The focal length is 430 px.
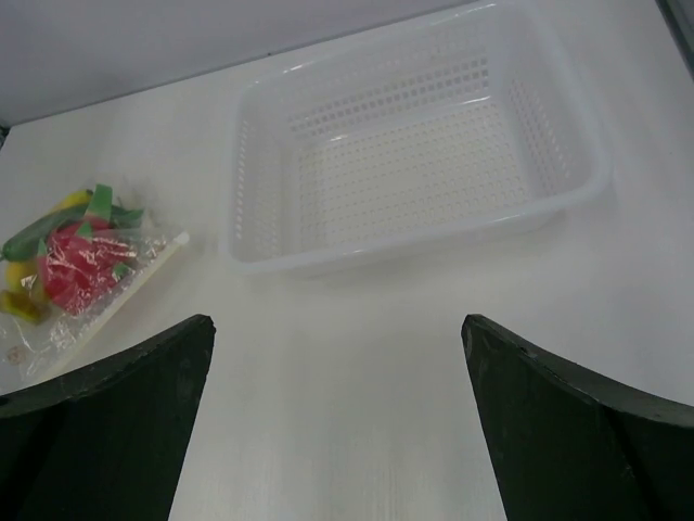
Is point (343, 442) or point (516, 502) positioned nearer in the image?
point (516, 502)

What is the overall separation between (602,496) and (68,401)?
93 millimetres

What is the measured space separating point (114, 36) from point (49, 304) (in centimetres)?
45.9

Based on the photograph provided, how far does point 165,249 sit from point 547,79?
457 mm

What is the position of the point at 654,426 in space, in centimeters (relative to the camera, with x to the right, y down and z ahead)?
(4.4, 2.3, 6.0)

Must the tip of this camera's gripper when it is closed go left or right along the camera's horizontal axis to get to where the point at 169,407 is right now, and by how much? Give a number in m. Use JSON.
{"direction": "left", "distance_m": 0.044}

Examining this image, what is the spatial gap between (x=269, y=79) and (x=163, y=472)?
476 millimetres

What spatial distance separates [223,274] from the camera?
20.54 inches

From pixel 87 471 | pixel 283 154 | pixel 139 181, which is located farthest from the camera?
pixel 139 181

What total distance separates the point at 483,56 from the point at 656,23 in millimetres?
207

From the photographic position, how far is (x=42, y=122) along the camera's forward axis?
0.818 meters

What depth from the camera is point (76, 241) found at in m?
0.501

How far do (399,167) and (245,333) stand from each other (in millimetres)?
264

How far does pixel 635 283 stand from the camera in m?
0.377

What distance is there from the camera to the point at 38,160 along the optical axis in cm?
76.4

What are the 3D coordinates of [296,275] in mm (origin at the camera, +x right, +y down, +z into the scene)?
(-57, 12, 485)

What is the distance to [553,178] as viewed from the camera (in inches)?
16.08

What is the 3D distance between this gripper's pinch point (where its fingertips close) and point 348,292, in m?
0.310

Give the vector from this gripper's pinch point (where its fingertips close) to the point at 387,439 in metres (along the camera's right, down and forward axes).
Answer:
(0.041, 0.138, 0.236)

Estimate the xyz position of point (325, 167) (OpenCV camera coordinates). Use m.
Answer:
(-0.027, -0.123, 0.543)

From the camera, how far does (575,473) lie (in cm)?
7.9

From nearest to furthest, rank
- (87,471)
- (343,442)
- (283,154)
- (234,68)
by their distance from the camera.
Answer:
1. (87,471)
2. (343,442)
3. (283,154)
4. (234,68)

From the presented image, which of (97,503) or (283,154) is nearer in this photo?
(97,503)

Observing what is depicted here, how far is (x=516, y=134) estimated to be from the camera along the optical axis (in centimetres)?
47.7

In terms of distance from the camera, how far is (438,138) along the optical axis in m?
0.510

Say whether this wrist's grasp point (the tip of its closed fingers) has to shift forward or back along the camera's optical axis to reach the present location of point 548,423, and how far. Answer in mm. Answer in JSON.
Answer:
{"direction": "back", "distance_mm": 60}
